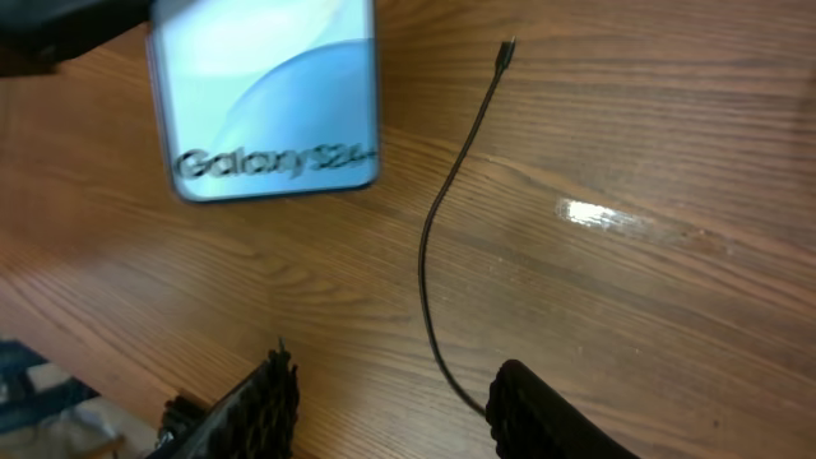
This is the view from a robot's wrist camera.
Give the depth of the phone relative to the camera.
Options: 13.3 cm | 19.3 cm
13.3 cm

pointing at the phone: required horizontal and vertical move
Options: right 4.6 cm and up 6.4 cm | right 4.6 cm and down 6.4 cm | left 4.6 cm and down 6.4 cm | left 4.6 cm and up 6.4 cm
left 4.6 cm and up 6.4 cm

